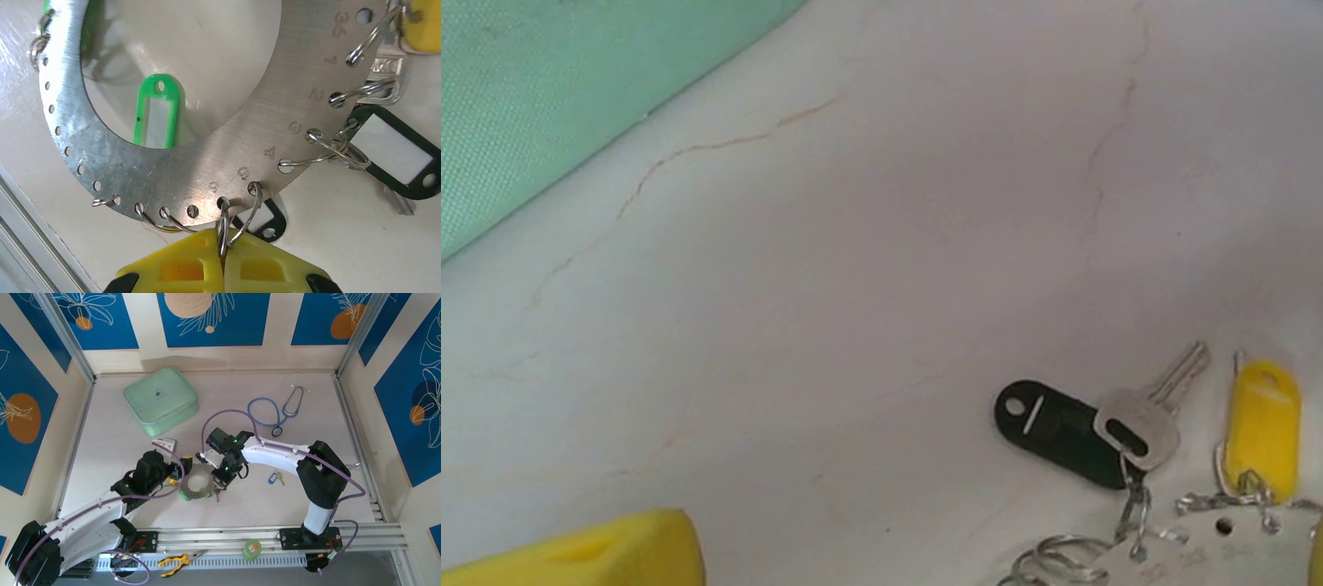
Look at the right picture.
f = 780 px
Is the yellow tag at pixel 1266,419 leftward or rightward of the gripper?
right
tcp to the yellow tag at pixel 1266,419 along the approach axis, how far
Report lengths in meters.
0.124 m
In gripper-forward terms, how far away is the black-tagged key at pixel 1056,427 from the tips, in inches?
4.6 in
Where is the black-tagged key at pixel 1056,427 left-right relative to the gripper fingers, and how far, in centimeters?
right: 1.6 cm
